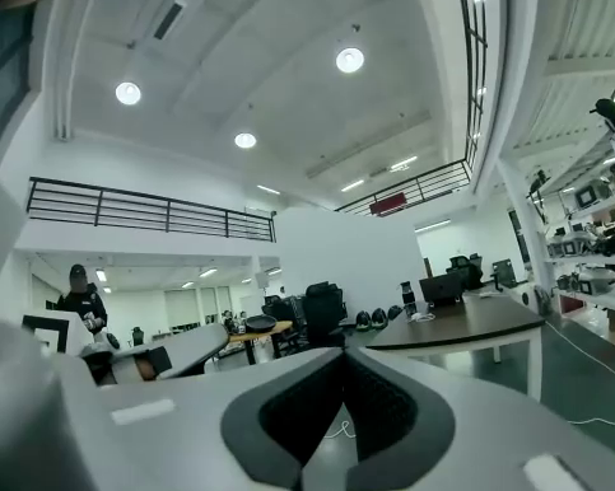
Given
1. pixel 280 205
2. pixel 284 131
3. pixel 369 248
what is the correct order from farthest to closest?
pixel 280 205 > pixel 284 131 > pixel 369 248

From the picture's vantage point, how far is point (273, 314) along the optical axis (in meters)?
3.024

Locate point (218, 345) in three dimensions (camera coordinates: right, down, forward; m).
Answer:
(-0.078, 0.082, 0.149)

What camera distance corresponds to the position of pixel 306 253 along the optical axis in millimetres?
4831

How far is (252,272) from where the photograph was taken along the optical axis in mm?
4951

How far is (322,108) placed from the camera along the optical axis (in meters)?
4.675

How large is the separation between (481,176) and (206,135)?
674.4 centimetres

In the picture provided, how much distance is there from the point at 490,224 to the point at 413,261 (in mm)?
3052

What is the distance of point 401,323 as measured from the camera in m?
1.009

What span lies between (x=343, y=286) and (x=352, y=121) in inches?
188.19

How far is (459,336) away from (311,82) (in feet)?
17.946

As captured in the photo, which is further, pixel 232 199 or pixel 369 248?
pixel 232 199

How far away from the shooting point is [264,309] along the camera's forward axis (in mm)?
3112

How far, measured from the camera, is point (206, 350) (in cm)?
14.2

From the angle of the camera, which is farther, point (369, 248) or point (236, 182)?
point (236, 182)

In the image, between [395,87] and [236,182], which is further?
[236,182]

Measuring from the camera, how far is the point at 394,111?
4661 millimetres

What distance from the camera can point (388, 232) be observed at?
359.4 cm

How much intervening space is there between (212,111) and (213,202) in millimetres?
2390

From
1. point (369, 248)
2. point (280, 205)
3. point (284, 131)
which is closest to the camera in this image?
point (369, 248)

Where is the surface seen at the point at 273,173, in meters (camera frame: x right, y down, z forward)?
(-1.291, -2.596, 6.901)

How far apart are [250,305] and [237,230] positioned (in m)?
3.411

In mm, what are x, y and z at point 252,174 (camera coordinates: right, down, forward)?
(-1918, -2408, 6513)
